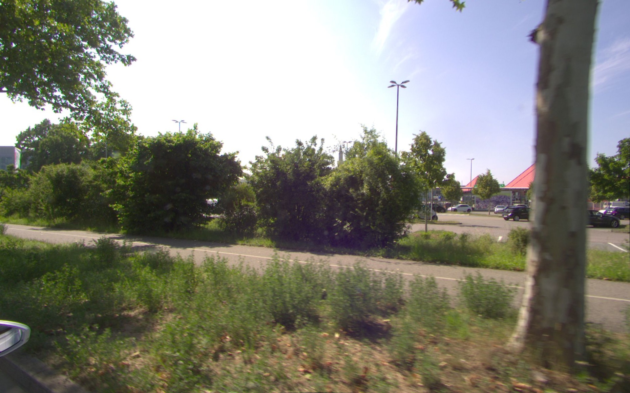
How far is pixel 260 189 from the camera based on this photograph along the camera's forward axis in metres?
12.7

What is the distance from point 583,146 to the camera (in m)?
2.32

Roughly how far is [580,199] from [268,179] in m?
10.7

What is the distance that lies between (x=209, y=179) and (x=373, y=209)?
9.81 metres

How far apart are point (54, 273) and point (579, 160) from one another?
7.94 meters

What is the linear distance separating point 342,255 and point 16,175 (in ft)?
215

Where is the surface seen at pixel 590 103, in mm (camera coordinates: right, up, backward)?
(1987, 690, -2324)

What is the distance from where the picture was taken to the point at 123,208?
640 inches

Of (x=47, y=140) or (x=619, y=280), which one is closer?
(x=619, y=280)

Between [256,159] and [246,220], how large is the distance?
2653 mm

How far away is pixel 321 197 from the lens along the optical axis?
38.0 feet

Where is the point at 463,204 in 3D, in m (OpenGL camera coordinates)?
(31.26, -0.50, -68.21)

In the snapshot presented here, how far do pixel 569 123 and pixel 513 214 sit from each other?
3584 cm

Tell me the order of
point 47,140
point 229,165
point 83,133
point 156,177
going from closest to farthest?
point 83,133
point 156,177
point 229,165
point 47,140

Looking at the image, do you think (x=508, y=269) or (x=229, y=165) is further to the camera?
(x=229, y=165)

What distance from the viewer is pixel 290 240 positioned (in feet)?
40.3

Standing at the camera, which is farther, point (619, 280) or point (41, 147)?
point (41, 147)

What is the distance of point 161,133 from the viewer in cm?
1730

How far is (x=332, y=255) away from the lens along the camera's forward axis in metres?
9.64

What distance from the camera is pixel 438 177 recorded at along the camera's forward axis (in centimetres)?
1730

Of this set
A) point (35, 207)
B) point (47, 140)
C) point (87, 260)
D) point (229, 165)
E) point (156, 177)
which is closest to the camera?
point (87, 260)

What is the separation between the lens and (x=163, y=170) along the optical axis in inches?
612

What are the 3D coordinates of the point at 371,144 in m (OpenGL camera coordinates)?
(1.84, 1.83, -10.61)
